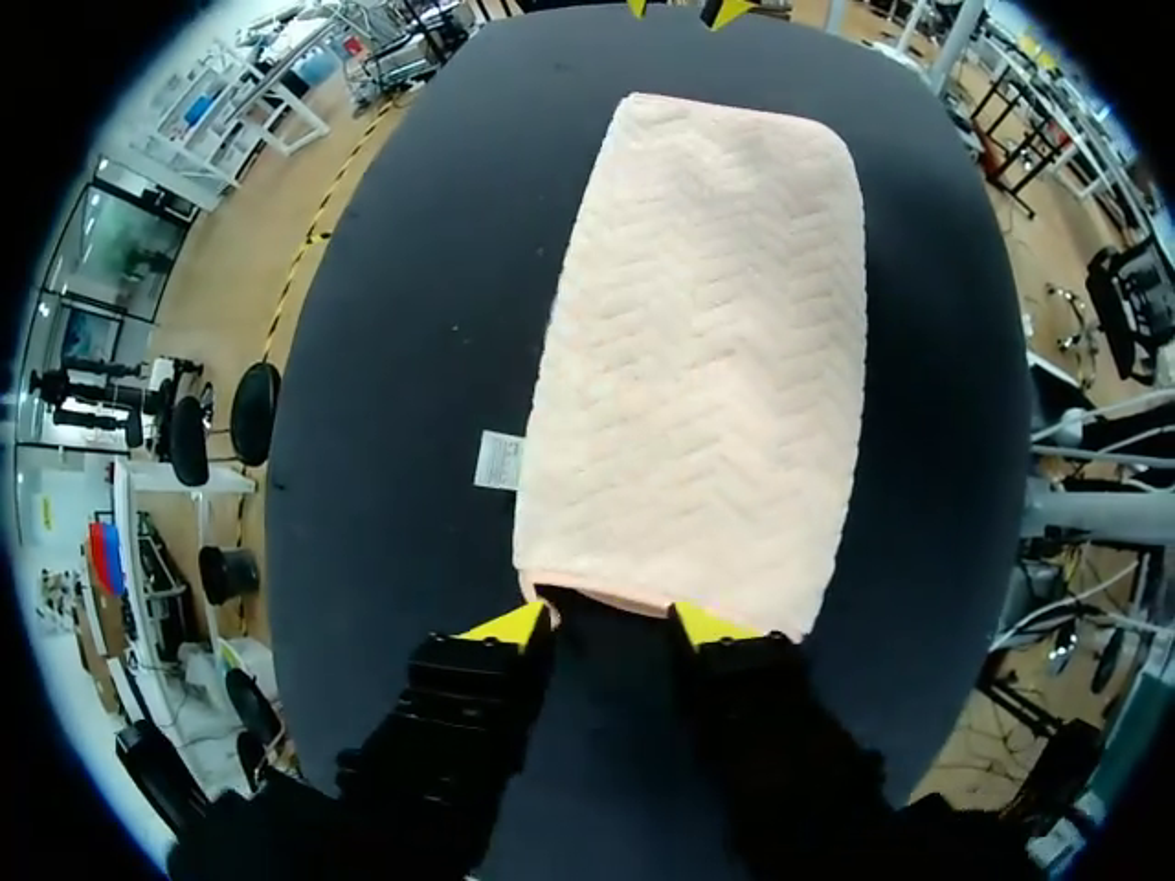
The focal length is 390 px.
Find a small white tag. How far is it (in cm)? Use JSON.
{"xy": [500, 457], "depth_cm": 21.0}
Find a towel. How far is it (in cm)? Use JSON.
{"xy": [694, 423], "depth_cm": 18.1}
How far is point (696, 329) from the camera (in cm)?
18.3
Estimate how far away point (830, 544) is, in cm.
17.1
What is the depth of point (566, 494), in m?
0.19
